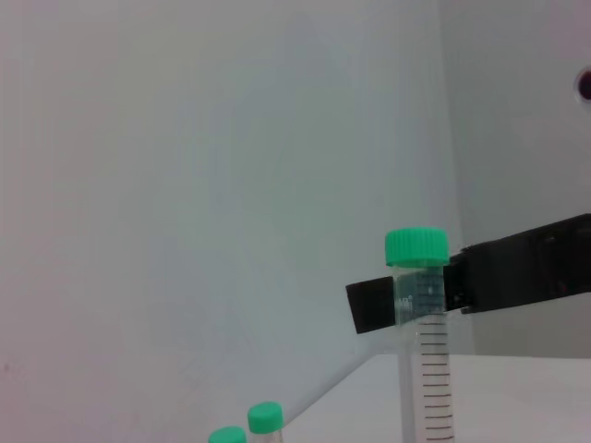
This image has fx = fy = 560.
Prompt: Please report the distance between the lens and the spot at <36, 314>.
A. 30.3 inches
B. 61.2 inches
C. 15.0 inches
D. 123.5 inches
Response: C

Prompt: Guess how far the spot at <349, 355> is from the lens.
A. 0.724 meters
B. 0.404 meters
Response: A

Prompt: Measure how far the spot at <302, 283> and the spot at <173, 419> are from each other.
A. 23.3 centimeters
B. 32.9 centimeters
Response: A

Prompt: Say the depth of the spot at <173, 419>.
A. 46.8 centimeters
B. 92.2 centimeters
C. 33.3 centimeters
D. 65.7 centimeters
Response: A

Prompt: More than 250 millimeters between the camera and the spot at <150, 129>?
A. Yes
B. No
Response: A

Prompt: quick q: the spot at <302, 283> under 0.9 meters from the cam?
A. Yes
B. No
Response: A

